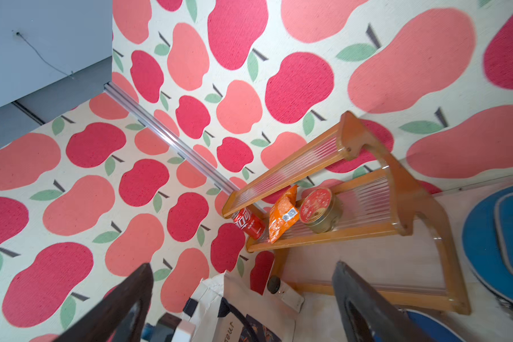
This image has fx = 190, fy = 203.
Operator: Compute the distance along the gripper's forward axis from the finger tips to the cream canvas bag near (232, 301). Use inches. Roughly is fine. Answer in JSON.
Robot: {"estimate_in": 8}
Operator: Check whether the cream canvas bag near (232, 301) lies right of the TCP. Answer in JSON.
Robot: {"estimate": false}
